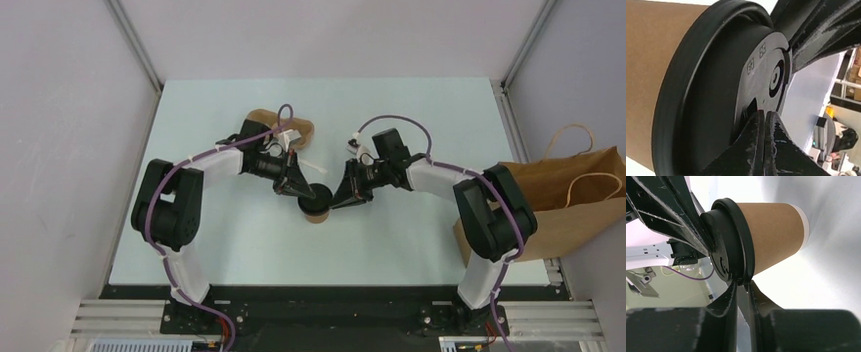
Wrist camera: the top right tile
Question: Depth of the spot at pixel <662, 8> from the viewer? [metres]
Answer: 0.144 metres

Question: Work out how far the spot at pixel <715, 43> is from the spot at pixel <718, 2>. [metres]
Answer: 0.019 metres

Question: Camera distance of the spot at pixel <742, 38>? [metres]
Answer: 0.132 metres

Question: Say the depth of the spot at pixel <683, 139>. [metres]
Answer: 0.123 metres

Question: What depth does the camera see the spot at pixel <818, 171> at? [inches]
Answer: 3.3 inches

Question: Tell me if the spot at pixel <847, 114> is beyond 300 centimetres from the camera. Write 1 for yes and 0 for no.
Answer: 1

